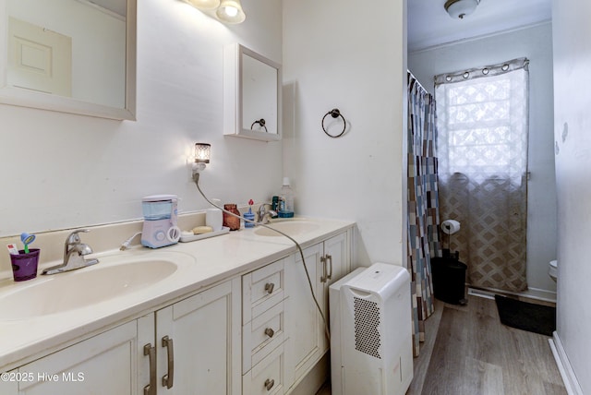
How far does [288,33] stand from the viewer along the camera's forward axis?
2025mm

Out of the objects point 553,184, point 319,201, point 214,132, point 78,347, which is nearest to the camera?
point 78,347

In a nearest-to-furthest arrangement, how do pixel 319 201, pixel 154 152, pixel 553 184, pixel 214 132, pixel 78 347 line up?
pixel 78 347, pixel 154 152, pixel 214 132, pixel 319 201, pixel 553 184

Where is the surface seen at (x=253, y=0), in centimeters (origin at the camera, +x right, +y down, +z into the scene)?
(-28, -130, 180)

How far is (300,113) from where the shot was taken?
197cm

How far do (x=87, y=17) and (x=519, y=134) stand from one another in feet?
10.7

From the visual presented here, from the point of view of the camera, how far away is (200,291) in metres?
0.80

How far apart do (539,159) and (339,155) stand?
6.80ft

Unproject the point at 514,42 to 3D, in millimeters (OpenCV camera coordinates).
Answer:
(2076, -1464, 2592)

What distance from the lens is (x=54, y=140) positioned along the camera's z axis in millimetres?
960

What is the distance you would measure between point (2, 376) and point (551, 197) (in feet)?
11.5

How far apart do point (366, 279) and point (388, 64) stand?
127cm

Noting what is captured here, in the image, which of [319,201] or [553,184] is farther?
[553,184]

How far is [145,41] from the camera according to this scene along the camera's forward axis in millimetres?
1219

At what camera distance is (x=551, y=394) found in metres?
1.45

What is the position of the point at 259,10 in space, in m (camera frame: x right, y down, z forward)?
(-0.24, -1.26, 1.85)

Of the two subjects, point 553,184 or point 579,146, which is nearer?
point 579,146

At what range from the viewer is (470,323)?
2180 mm

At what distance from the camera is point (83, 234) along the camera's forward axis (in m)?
1.01

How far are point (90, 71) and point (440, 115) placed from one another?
9.74 feet

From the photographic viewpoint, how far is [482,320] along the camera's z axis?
2.22 metres

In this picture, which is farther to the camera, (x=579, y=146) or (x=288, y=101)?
(x=288, y=101)

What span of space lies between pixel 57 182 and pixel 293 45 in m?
1.69
